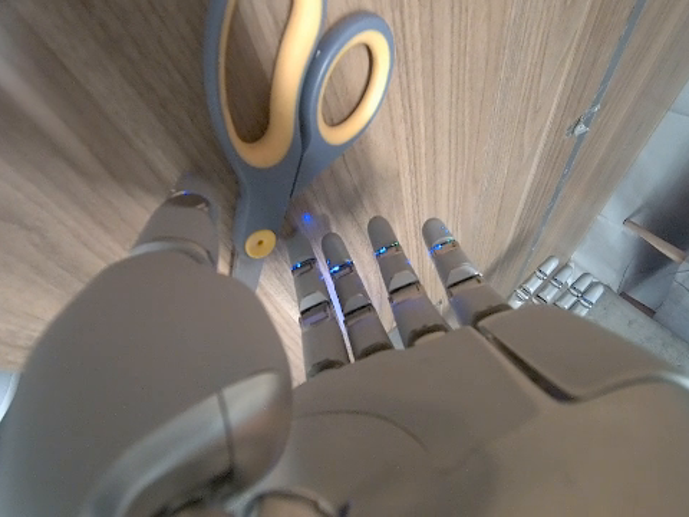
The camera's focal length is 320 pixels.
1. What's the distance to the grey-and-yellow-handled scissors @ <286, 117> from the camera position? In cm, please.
About 13.4 cm
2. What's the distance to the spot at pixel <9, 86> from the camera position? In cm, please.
About 8.9 cm
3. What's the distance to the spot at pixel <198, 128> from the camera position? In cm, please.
About 12.7 cm
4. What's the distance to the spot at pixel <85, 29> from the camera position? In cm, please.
About 9.2 cm
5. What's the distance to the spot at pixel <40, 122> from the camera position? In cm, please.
About 9.7 cm
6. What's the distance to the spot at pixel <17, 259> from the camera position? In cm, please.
About 11.5 cm
